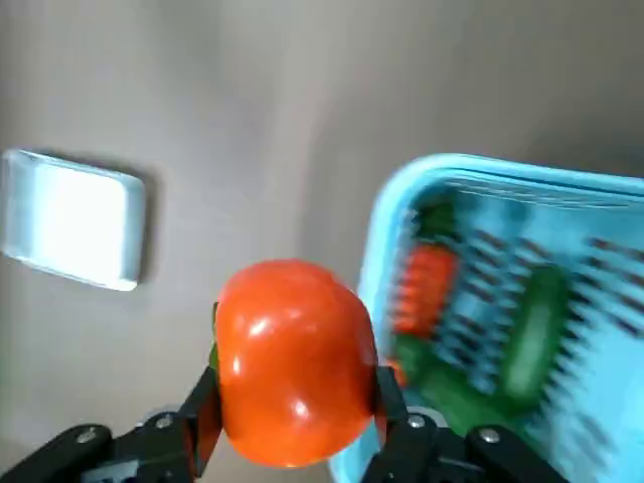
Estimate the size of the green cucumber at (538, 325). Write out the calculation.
True size ≈ 14.2 cm
Edges: (513, 413), (555, 267)
Size in the image = sqrt((555 - 513)^2 + (413 - 267)^2) = 152 px
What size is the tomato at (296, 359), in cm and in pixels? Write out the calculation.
True size ≈ 7.6 cm
Edges: (288, 260), (306, 464)
Size in the image = sqrt((306 - 288)^2 + (464 - 260)^2) = 205 px
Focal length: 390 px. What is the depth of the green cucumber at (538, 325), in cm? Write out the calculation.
Distance from the camera = focal length * true size / size in the image = 390 * 14.2 / 152 = 36.4 cm
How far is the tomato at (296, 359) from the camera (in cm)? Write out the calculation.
Distance from the camera = focal length * true size / size in the image = 390 * 7.6 / 205 = 14.5 cm
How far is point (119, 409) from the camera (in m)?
0.542
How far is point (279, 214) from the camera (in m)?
0.441
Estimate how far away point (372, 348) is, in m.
0.150
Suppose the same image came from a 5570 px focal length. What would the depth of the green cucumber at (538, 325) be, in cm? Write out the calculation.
Distance from the camera = focal length * true size / size in the image = 5570 * 14.2 / 152 = 520.4 cm
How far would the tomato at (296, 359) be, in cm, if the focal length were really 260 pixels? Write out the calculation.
Distance from the camera = focal length * true size / size in the image = 260 * 7.6 / 205 = 9.6 cm
